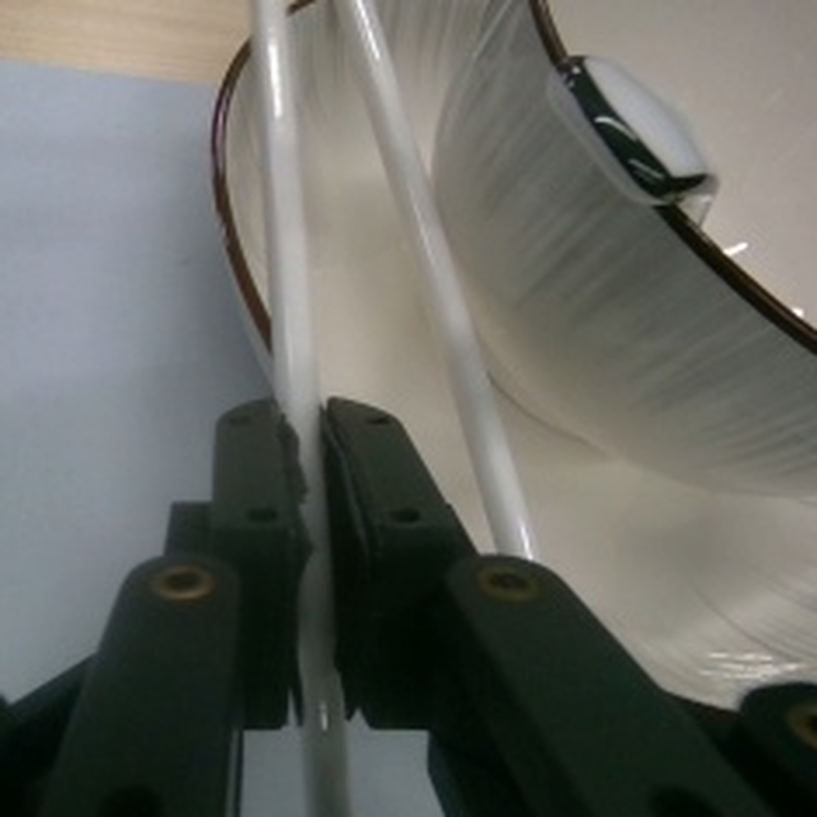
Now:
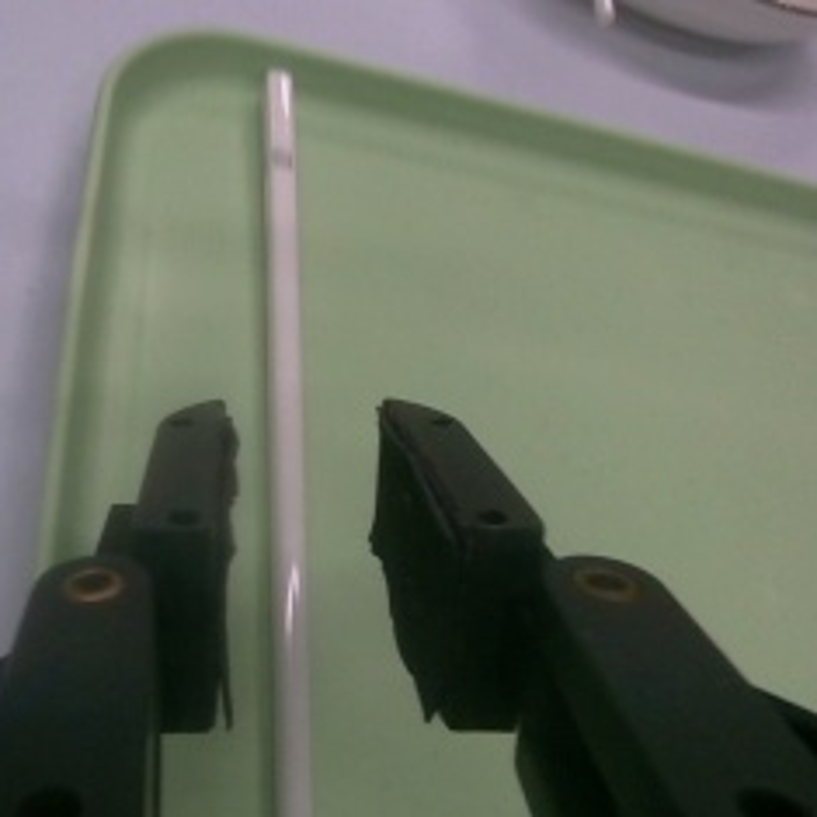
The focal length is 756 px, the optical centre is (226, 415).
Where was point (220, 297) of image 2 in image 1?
out of view
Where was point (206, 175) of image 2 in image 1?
out of view
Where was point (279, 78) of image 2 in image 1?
out of view
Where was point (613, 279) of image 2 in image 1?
out of view
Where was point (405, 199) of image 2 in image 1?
out of view
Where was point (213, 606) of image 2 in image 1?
on the gripper
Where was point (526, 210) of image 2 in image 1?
out of view
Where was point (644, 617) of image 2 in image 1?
on the gripper
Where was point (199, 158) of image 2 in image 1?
out of view
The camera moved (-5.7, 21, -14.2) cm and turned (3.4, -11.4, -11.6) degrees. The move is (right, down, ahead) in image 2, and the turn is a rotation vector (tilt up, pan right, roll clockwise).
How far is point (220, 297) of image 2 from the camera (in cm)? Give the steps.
Same point in image 1: out of view, so can't triangulate
Depth by eye ≈ 15.9 cm
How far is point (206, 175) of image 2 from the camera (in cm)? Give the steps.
Same point in image 1: out of view, so can't triangulate
Depth by eye ≈ 17.3 cm
